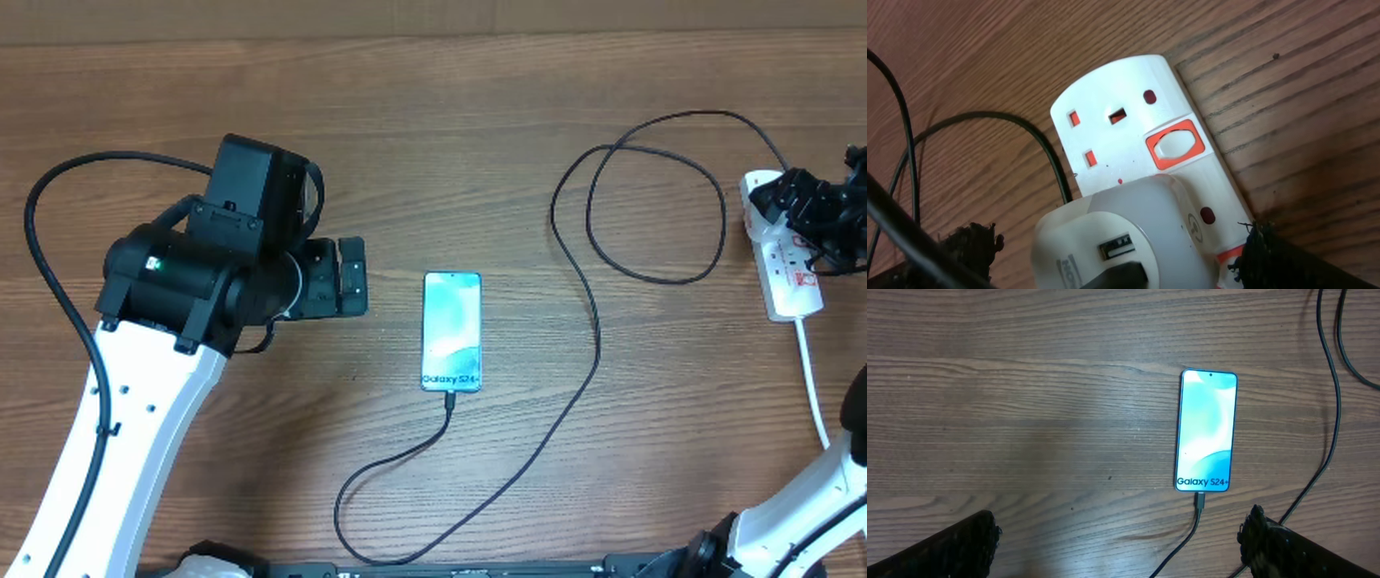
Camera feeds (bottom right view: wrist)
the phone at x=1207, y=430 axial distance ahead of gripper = 0.236 m
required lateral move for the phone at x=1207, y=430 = right
